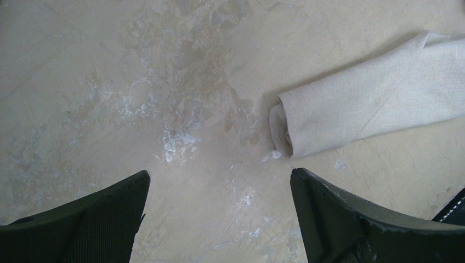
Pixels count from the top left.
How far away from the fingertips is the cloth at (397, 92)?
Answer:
Around 266 millimetres, I'd say.
